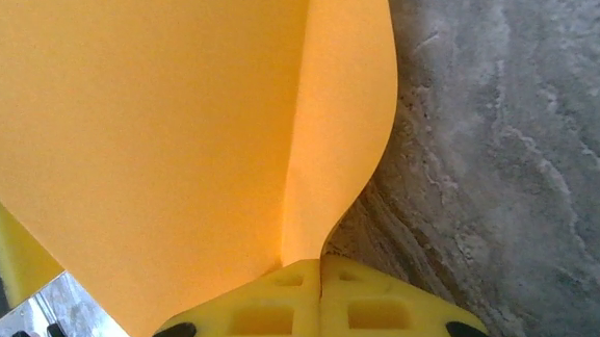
I need to move sideways to line up with the paper seen at [188, 76], and the move is 3 cm to the left.
The photo places the paper seen at [188, 76] at a depth of 10 cm.
In the wrist view, the vertical jog that puts the tool tip in line with the paper seen at [188, 76] is 4 cm up.
